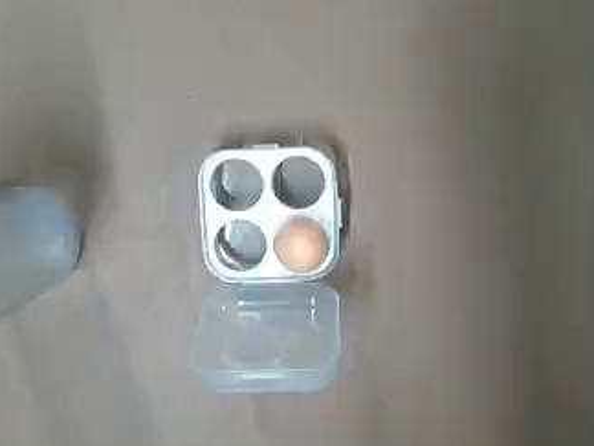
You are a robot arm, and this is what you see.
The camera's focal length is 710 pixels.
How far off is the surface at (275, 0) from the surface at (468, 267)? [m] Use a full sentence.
The segment joining the surface at (468, 267) and the surface at (275, 0) has a length of 0.255 m.

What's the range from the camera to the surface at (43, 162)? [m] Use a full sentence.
The photo places the surface at (43, 162) at a depth of 0.576 m.

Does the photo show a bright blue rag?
No.

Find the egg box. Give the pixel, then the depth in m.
(270, 211), 0.546 m

